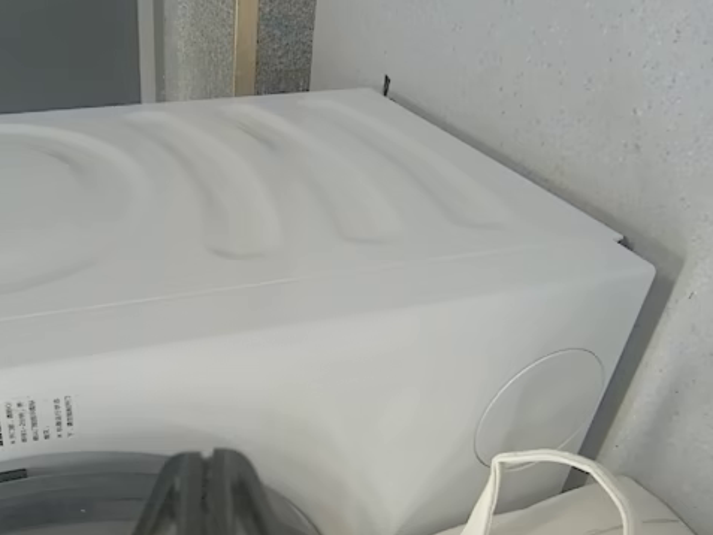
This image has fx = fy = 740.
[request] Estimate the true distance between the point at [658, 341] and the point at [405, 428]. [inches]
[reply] 10.2 inches
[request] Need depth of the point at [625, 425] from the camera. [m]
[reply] 0.607 metres
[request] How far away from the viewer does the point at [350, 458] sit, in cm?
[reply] 48.2 centimetres
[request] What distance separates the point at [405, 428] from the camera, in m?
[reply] 0.494 metres
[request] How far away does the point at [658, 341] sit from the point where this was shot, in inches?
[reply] 25.4 inches
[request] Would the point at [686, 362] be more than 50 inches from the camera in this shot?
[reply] no
